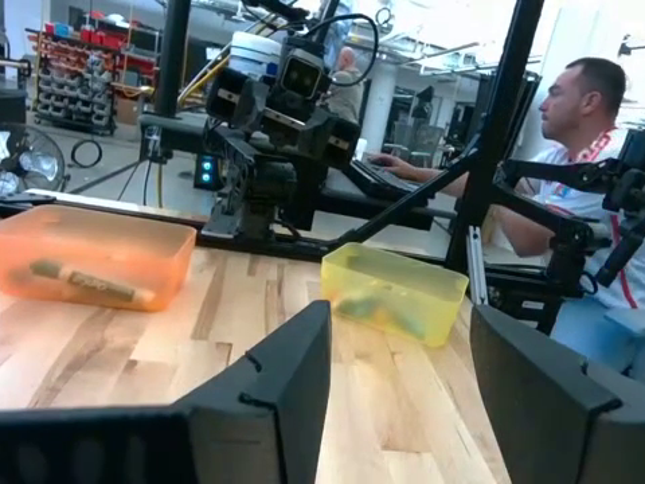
What's the range from the camera to the orange bin located at 86,256 (cm)? No need to be exact. Format: JSON
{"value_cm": 48}
From where this photo was taken, how far away is pixel 85,43 (cm)? No need to be exact. Format: JSON
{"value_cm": 392}
Is pixel 66,39 more remote from the camera than pixel 582,252? Format: JSON
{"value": true}
am i right that pixel 465,38 is further from camera than pixel 246,336
Format: JSON
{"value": true}
How far would I have to move to get from the orange bin located at 86,256 to pixel 246,336 in a straight line (cm)? No need to be exact. Format: JSON
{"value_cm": 19}
